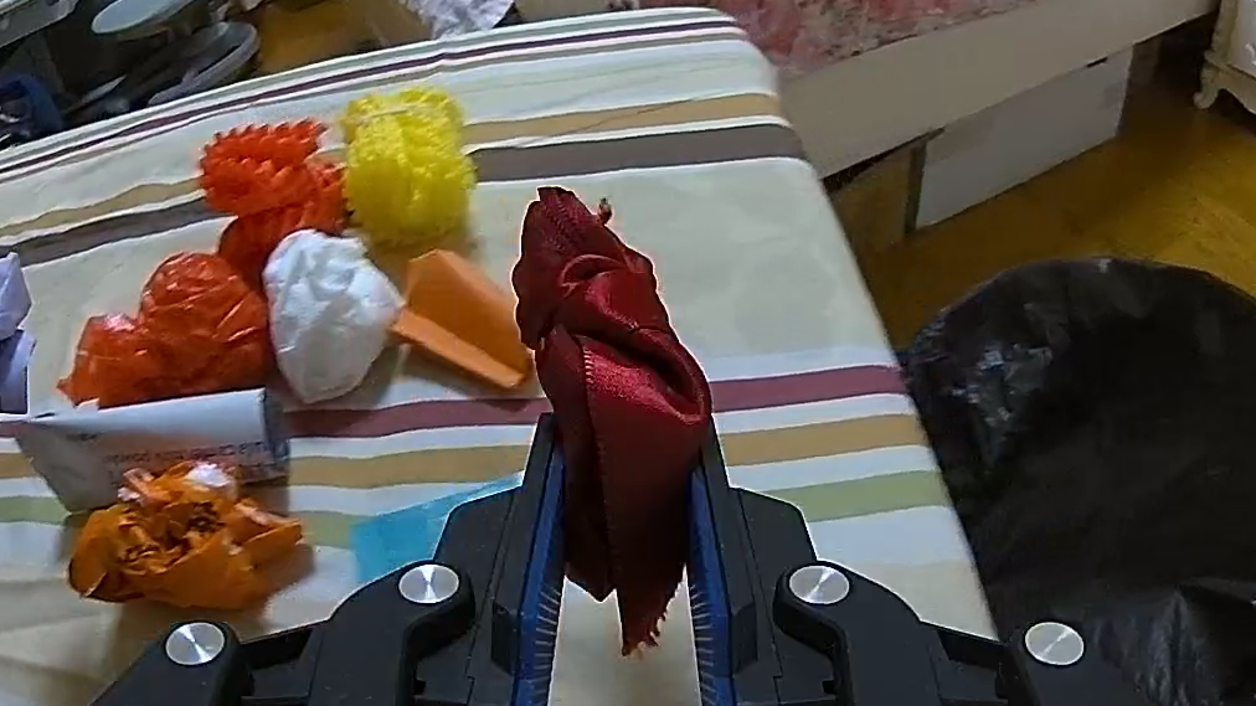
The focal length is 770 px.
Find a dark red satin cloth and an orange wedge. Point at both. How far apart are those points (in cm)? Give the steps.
Dark red satin cloth: pixel (614, 370), depth ~ 11.1 cm
Orange wedge: pixel (462, 325), depth ~ 24.3 cm
Offset in the image plane ~ 5.2 cm
Depth offset = 24.3 - 11.1 = 13.2 cm
Distance = sqrt(offset in the image plane**2 + depth offset**2) = sqrt(5.2**2 + 13.2**2) = 14.2 cm
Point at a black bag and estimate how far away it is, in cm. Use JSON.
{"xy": [1172, 504], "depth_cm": 31.5}
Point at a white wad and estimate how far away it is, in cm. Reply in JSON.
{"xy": [329, 308], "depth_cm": 22.5}
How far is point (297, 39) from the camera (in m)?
2.405
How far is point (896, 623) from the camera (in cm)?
7.0
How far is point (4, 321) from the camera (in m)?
0.135
